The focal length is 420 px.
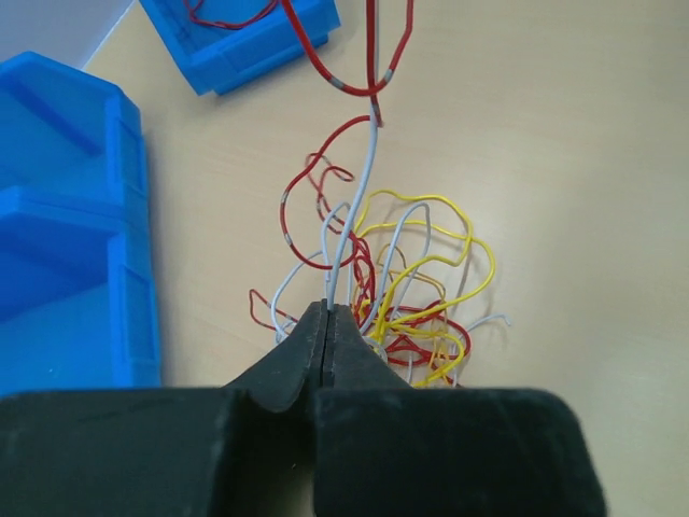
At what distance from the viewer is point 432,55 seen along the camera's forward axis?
38.5 cm

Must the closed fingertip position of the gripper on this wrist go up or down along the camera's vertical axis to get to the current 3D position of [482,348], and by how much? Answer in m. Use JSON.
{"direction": "down", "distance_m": 0.040}

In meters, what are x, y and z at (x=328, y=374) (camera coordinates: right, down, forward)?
(-0.004, 0.022, 0.085)

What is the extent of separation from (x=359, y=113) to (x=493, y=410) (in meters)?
0.38

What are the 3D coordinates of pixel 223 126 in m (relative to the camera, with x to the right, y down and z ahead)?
(-0.122, -0.135, 0.411)

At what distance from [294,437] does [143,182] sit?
1.232 ft

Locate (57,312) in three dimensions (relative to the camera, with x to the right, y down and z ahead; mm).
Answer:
(-256, 43, 368)

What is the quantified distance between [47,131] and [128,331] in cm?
24.3

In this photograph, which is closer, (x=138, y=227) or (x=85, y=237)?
(x=85, y=237)

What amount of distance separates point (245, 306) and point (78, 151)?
0.846 ft

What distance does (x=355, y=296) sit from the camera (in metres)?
0.31

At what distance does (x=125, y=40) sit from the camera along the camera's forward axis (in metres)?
0.51

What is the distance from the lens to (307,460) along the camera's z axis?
0.06 meters

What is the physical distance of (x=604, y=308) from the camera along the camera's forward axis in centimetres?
27.2

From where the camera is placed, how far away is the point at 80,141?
0.41 m

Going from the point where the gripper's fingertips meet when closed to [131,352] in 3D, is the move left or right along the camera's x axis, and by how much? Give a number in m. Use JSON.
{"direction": "left", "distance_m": 0.139}

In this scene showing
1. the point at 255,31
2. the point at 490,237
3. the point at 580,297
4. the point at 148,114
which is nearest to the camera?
the point at 580,297

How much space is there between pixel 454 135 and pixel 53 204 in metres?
0.30

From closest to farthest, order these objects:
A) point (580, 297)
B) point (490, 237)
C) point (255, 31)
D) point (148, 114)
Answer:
point (580, 297) → point (490, 237) → point (255, 31) → point (148, 114)

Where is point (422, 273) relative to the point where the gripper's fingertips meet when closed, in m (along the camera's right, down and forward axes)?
(0.061, -0.010, 0.160)

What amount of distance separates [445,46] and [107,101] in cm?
31.3

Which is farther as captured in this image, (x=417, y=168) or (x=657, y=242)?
(x=417, y=168)

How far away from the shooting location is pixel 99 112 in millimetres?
392

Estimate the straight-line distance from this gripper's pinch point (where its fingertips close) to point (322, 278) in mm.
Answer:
177

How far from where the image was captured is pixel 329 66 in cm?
40.9

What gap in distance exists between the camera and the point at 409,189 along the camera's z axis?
1.109 feet

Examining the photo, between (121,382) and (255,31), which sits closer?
(121,382)
